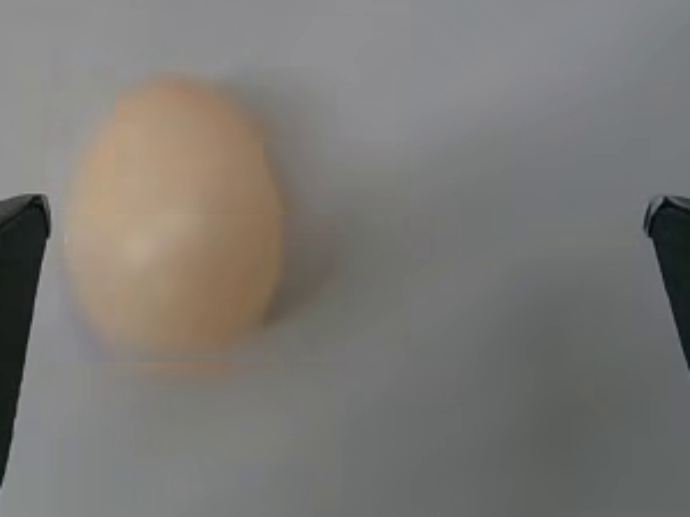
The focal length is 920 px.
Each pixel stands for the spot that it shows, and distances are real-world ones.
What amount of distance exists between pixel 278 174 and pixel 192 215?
1.28 inches

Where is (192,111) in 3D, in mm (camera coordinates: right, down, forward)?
(-25, -24, 148)

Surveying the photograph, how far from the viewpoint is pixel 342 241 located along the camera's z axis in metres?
0.164

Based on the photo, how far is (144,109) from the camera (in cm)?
14.6

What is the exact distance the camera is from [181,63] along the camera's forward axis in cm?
17.7

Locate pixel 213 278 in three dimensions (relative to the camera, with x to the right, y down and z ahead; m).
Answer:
(-0.021, 0.003, 0.142)

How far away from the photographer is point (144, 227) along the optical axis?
0.139m

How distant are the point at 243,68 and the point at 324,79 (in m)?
0.016

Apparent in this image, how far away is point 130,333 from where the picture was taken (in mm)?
144

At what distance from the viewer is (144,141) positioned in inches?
5.61

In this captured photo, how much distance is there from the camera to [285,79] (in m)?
0.174

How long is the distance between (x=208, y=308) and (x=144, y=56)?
0.207 ft

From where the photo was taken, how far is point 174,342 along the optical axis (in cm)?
14.4

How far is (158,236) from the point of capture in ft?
0.455

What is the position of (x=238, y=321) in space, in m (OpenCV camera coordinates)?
(-0.017, 0.010, 0.147)
